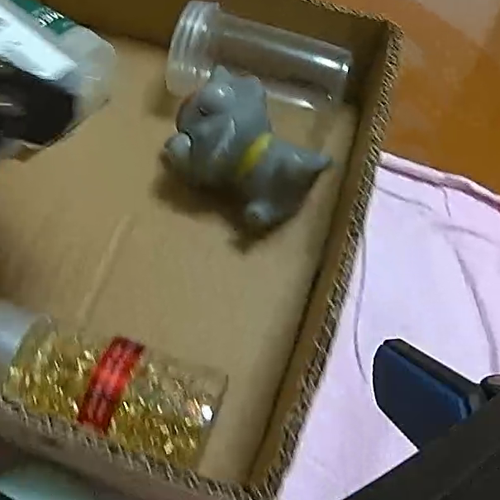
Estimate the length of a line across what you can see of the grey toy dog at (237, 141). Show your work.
True size ≈ 7.0 cm
Edges: (184, 101), (306, 194)
Apparent size = √((306 - 184)² + (194 - 101)²) = 153 px
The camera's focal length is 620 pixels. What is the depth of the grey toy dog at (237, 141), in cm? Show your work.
Distance = focal length · true size / apparent size = 620 · 7.0 / 153 = 28.4 cm
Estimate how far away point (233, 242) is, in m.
0.28
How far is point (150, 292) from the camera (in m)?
0.26
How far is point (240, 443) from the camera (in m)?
0.23
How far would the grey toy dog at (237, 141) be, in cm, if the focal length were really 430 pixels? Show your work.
Distance = focal length · true size / apparent size = 430 · 7.0 / 153 = 19.7 cm
